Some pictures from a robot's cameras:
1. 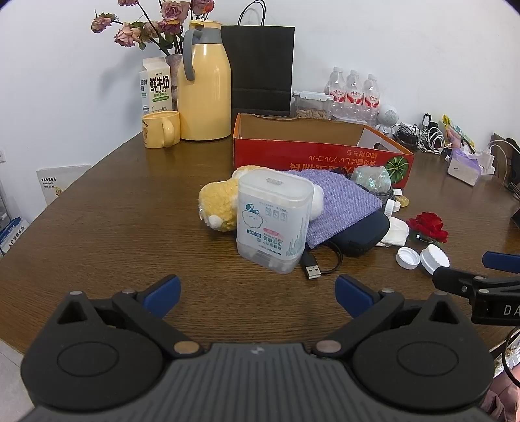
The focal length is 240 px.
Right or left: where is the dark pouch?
right
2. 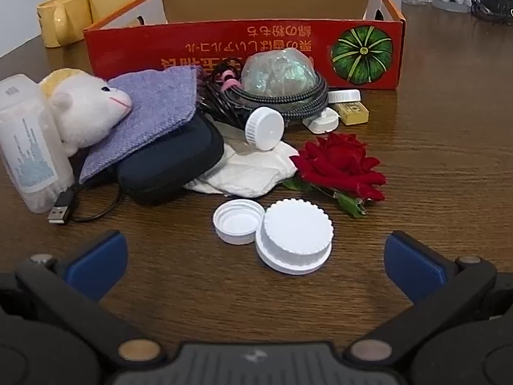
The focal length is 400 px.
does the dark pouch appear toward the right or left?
left
